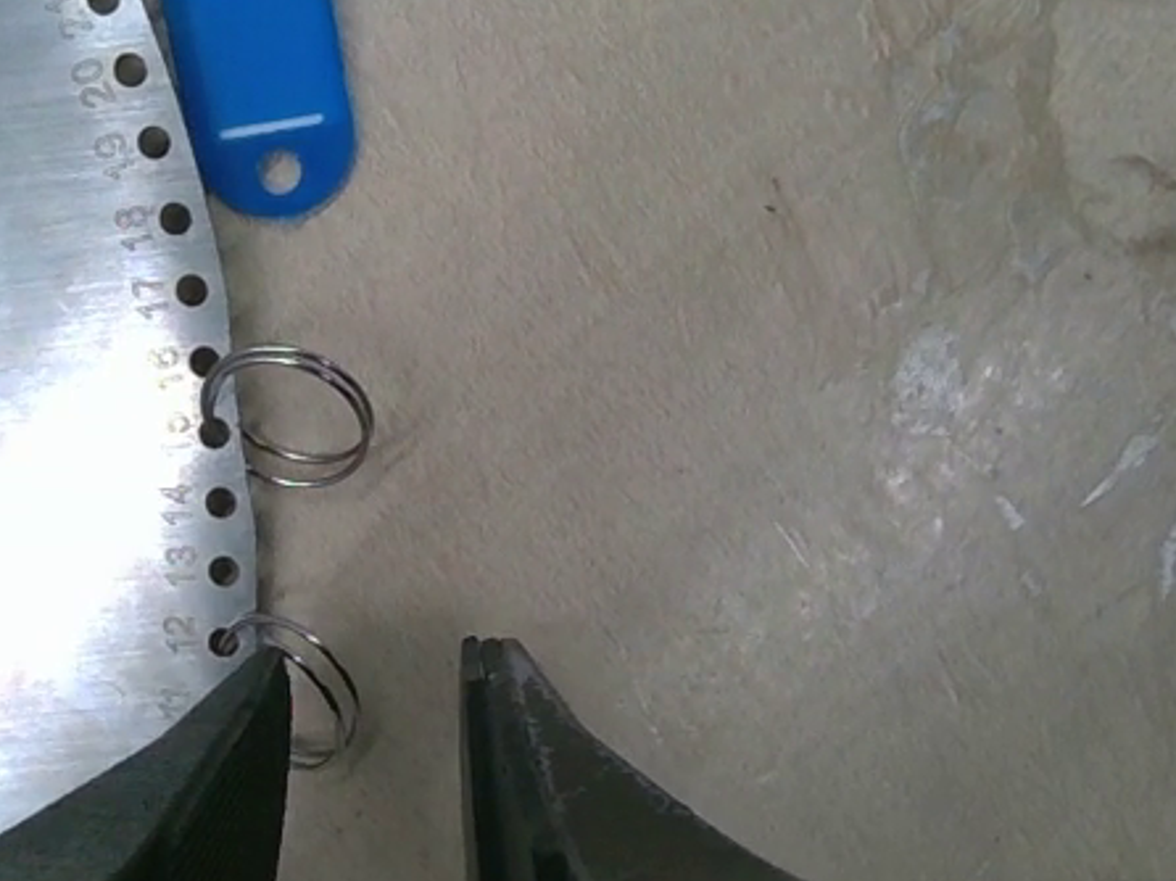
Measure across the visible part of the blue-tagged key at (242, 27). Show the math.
Physical span ≈ 2.1 cm
Edge pixels: (173, 40), (334, 11)
Span in pixels = √((334 - 173)² + (40 - 11)²) = 164 px
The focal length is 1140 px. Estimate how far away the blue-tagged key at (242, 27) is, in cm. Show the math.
Depth = focal length × physical span / span in pixels = 1140 × 2.1 / 164 = 14.6 cm
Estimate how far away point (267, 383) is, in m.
0.158
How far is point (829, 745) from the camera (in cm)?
16.2
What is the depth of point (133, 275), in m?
0.150
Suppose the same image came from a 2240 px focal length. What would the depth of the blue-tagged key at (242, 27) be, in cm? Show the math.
Depth = focal length × physical span / span in pixels = 2240 × 2.1 / 164 = 28.7 cm
